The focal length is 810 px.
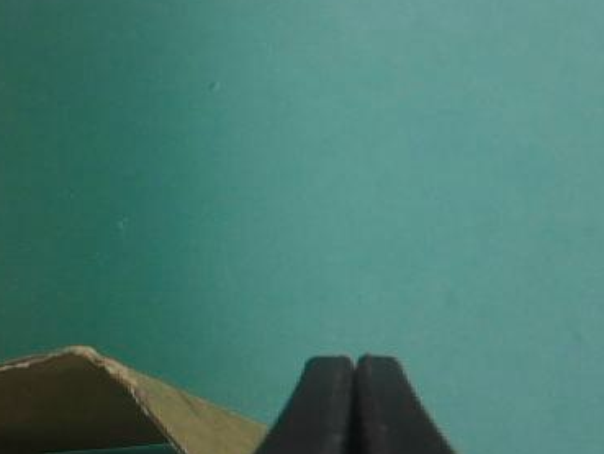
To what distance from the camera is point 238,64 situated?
17.63 inches

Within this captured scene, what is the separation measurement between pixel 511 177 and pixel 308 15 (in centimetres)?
15.1

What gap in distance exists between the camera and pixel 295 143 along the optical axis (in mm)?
421

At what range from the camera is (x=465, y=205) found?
0.390 meters

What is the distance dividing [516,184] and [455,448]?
130mm

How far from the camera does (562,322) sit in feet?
1.176

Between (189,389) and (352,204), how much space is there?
11.7 centimetres

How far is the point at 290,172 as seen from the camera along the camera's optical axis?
0.414 meters

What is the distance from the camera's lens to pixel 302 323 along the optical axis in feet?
1.243

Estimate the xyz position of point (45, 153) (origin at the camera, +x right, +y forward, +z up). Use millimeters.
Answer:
(-138, 443, 40)

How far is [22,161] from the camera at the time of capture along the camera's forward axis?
1.453 feet

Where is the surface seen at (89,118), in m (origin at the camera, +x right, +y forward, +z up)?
(-0.116, 0.448, 0.059)

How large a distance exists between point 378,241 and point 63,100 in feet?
0.648

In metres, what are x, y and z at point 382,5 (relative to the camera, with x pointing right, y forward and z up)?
(0.045, 0.449, 0.124)

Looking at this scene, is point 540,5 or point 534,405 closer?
point 534,405

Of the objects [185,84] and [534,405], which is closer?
[534,405]

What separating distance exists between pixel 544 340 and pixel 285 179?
149 millimetres

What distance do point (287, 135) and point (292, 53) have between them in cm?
5.3

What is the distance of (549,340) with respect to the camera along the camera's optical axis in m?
0.356

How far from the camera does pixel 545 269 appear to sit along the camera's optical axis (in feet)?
1.213
